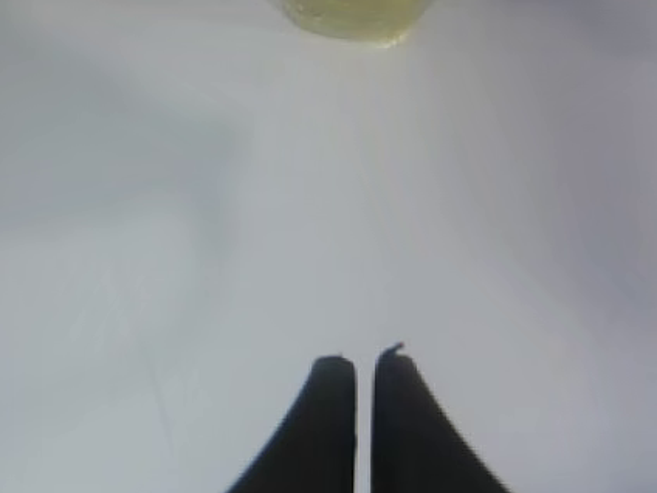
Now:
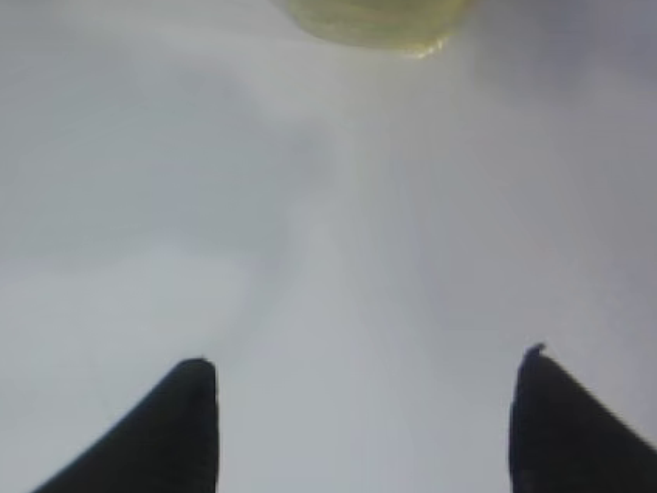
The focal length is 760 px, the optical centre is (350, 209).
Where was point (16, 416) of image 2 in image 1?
[60, 330]
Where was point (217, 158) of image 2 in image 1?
[226, 125]
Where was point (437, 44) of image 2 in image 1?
[399, 36]
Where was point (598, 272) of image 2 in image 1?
[526, 218]
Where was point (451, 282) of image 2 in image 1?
[410, 226]
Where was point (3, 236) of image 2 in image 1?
[53, 185]
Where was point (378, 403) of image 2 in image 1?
[352, 322]
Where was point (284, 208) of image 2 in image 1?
[278, 165]
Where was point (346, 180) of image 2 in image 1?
[328, 144]
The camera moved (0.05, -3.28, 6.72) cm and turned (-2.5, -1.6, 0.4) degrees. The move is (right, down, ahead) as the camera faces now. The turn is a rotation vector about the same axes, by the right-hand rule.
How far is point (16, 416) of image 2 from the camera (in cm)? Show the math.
Match in image 1: (60, 330)
Lens distortion: small
Corrected for the turn = (60, 330) rotated by (2.5, 1.6, -0.4) degrees = (86, 297)
Disparity in y = 297 − 416 = -119 px
Pixels from centre = 297 − 209 = 88 px
Depth = (focal length × move down − pixels from centre × move ahead) ÷ disparity = (760 × (-3.28) − 88 × 6.72) ÷ (-119) = (-2492.8 − 591.36) ÷ (-119) = -3084.16 ÷ (-119) = 25.9 cm
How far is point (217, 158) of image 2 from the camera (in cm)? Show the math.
Match in image 1: (226, 125)
Lens distortion: small
Corrected for the turn = (226, 125) rotated by (2.5, 1.6, -0.4) degrees = (246, 92)
Disparity in y = 92 − 158 = -66 px
Pixels from centre = 92 − 209 = -117 px
Depth = (focal length × move down − pixels from centre × move ahead) ÷ disparity = (760 × (-3.28) − (-117) × 6.72) ÷ (-66) = (-2492.8 − (-786.24)) ÷ (-66) = -1706.56 ÷ (-66) = 25.9 cm
